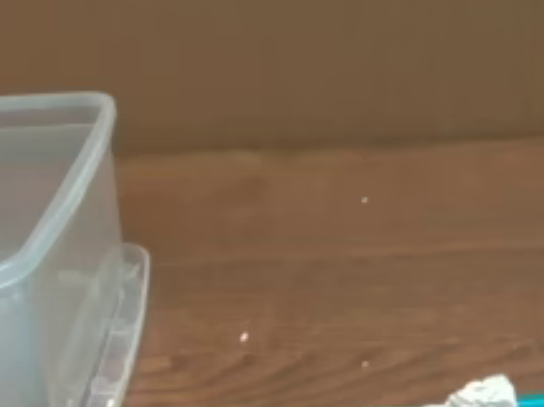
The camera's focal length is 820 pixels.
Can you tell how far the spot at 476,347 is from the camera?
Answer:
Roughly 38.9 centimetres from the viewpoint.
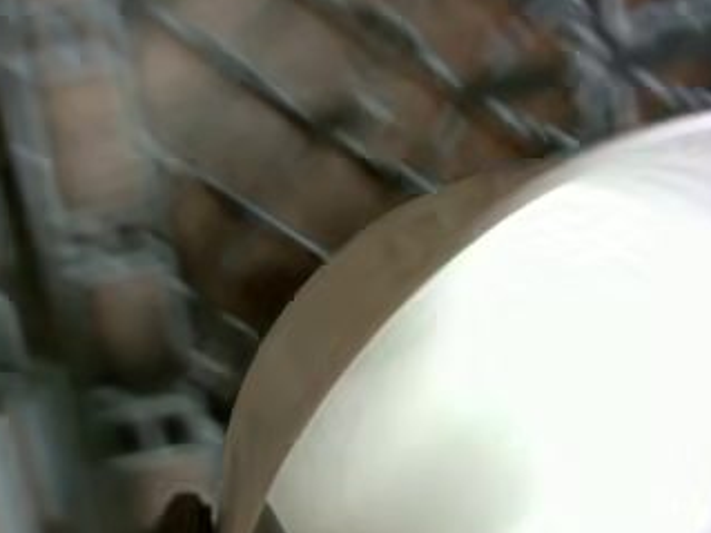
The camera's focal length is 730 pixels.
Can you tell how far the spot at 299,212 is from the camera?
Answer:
Roughly 26.6 centimetres from the viewpoint.
